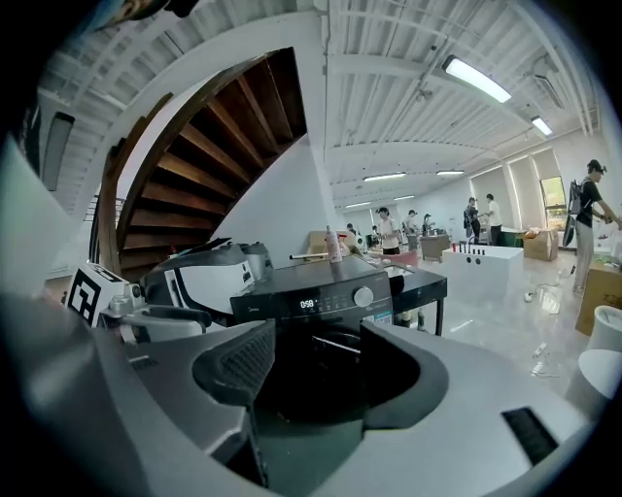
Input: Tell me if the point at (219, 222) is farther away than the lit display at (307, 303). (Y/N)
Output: Y
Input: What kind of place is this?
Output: A large, bright indoor room with people working
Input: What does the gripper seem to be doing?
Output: Approaching or using a dark appliance
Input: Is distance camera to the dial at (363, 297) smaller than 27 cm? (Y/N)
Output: N
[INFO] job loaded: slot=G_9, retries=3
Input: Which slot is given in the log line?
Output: G_9
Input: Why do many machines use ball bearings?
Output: They reduce friction between moving parts, so shafts and wheels turn more easily.
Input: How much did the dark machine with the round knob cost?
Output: Can't tell from the photo.
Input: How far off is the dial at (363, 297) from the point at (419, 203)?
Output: About 562 cm
